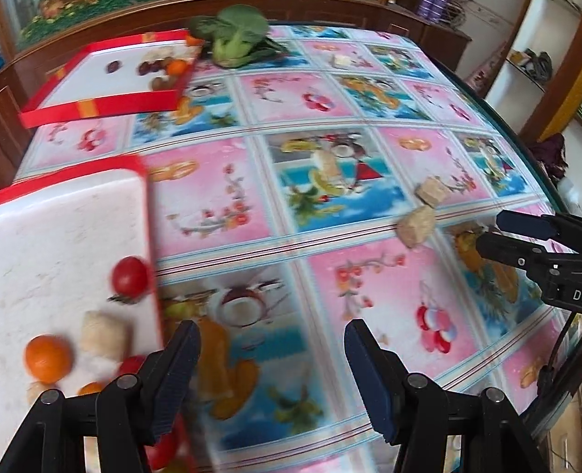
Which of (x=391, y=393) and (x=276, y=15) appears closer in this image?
(x=391, y=393)

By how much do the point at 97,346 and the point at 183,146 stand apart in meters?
0.21

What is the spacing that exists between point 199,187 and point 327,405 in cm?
20.8

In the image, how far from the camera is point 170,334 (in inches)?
6.96

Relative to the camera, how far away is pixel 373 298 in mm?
211

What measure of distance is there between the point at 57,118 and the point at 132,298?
0.31m

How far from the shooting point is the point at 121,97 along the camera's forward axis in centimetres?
27.1

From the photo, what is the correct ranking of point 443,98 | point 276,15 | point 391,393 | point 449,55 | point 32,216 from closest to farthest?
1. point 391,393
2. point 32,216
3. point 443,98
4. point 276,15
5. point 449,55

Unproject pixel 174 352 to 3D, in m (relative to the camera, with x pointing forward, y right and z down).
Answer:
(0.085, -0.039, 0.039)

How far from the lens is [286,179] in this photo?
264mm

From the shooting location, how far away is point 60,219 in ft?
0.66

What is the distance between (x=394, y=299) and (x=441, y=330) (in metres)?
0.05

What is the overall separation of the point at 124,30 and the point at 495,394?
54.01 inches

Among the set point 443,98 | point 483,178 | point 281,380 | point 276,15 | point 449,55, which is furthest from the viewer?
point 449,55

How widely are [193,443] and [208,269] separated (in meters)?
0.13

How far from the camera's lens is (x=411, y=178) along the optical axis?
0.952 ft

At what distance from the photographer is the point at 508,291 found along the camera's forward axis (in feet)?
0.76

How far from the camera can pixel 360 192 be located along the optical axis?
267mm

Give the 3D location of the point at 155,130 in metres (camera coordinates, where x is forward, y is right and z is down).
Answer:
(0.284, -0.153, -0.124)

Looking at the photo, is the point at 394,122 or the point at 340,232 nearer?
the point at 340,232

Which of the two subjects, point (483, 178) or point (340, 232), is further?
point (483, 178)

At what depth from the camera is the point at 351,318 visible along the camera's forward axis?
20.1 cm

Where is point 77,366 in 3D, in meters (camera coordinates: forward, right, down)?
(0.143, -0.150, 0.091)
